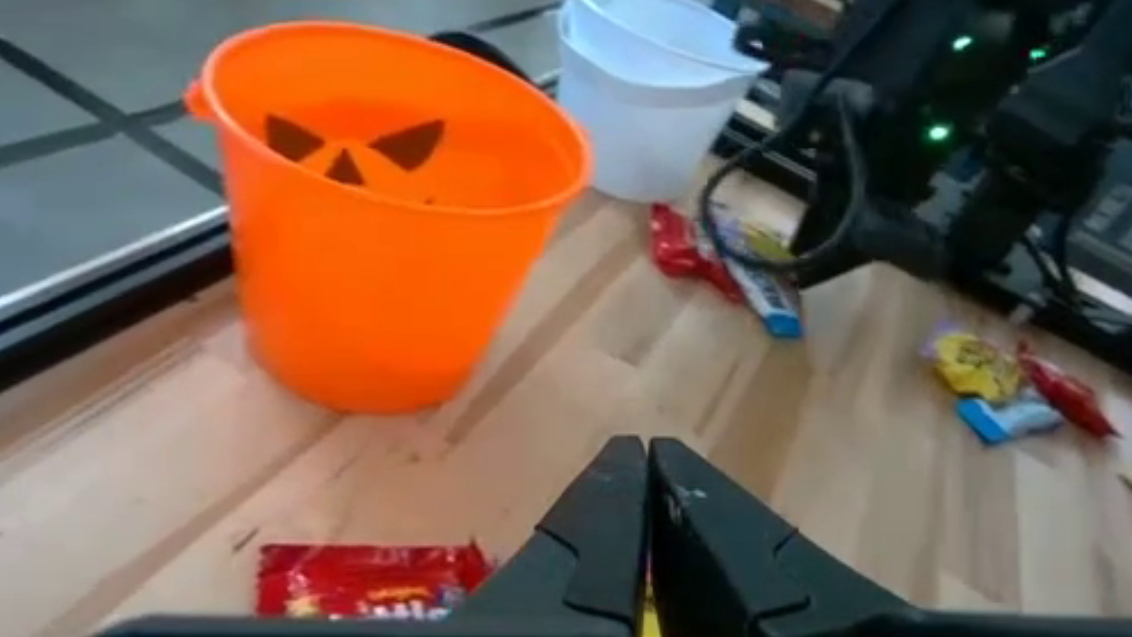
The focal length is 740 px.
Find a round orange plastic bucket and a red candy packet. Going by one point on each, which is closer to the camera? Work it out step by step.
Round orange plastic bucket: pixel (409, 160), depth ≈ 36.7 cm
Red candy packet: pixel (1064, 389), depth ≈ 50.4 cm
Depths: 36.7 < 50.4
Closer: round orange plastic bucket
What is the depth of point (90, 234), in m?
1.549
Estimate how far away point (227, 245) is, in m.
0.343
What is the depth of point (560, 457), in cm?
33.5
